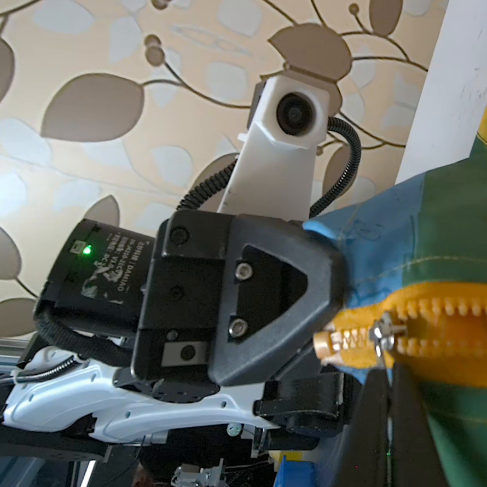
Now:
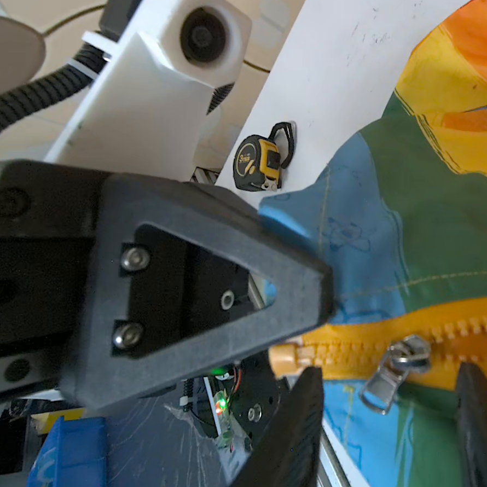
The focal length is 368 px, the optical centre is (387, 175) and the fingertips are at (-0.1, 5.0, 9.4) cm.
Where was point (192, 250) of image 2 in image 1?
[284, 270]
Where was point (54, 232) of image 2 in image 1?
[201, 254]
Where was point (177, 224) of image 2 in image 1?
[262, 241]
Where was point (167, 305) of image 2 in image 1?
[265, 310]
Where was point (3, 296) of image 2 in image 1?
[176, 296]
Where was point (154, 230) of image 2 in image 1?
[252, 249]
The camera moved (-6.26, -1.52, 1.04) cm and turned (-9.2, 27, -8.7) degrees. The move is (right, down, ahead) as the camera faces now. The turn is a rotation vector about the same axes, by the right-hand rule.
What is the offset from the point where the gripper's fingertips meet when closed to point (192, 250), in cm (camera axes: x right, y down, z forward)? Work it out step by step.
In image 1: (284, 270)
Lens distortion: small
Without the rotation = (284, 270) rotated by (9.2, -27, 8.7) degrees = (42, 191)
Disparity in x = 42 − 192 = -150 px
Pixels from centre = 42 − 387 = -345 px
Depth = (focal length × move right − pixels from centre × move ahead) / disparity = (368 × (-6.26) − (-345) × 1.04) / (-150) = (-2303.68 − (-358.8)) / (-150) = -1944.88 / (-150) = 13.0 cm
Right of the camera = (x − centre x) × depth / focal length = (192 − 387) × 13.0 / 368 = -6.9 cm
Down from the camera = (y − centre y) × depth / focal length = (250 − 175) × 13.0 / 368 = 2.6 cm
Offset = (right, down, depth) − fingertips = (-6.9, 2.6, 13.0) − (-0.1, 5.0, 9.4) = (-6.8, -2.4, 3.6) cm
Is that point where the fingertips would close? no
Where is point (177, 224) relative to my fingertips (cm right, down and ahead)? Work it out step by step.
In image 1: (262, 241)
Lens distortion: small
Without the rotation = (262, 241) rotated by (9.2, -27, 8.7) degrees = (6, 150)
Disparity in x = 6 − 177 = -171 px
Pixels from centre = 6 − 387 = -381 px
Depth = (focal length × move right − pixels from centre × move ahead) / disparity = (368 × (-6.26) − (-381) × 1.04) / (-171) = (-2303.68 − (-396.24)) / (-171) = -1907.44 / (-171) = 11.2 cm
Right of the camera = (x − centre x) × depth / focal length = (177 − 387) × 11.2 / 368 = -6.4 cm
Down from the camera = (y − centre y) × depth / focal length = (224 − 175) × 11.2 / 368 = 1.5 cm
Offset = (right, down, depth) − fingertips = (-6.4, 1.5, 11.2) − (-0.1, 5.0, 9.4) = (-6.3, -3.5, 1.8) cm
Is that point where the fingertips would close? no
